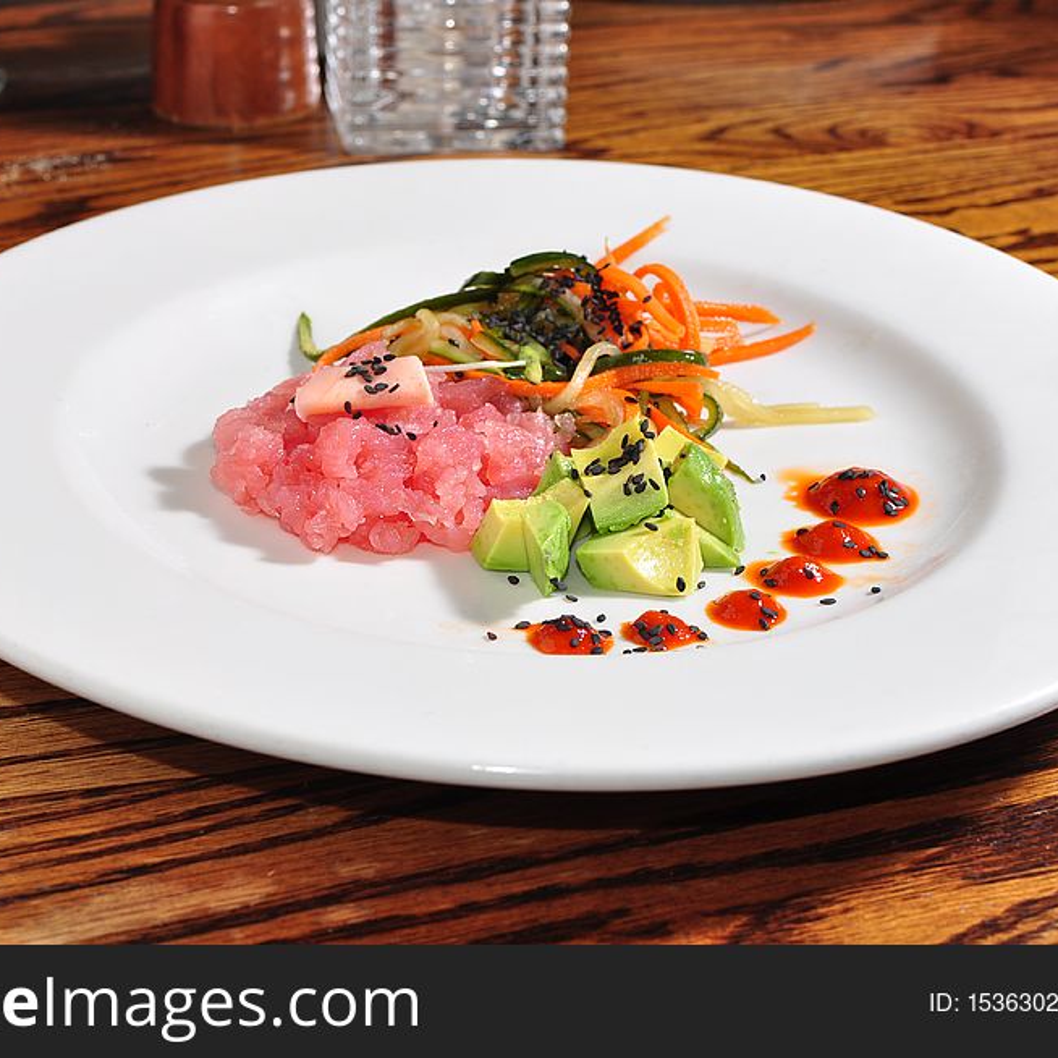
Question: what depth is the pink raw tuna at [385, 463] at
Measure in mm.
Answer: Approx. 540 millimetres

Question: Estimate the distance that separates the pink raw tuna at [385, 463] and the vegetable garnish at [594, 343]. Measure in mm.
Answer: Approx. 92 millimetres

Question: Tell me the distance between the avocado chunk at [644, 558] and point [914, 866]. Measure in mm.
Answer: Approx. 94 millimetres

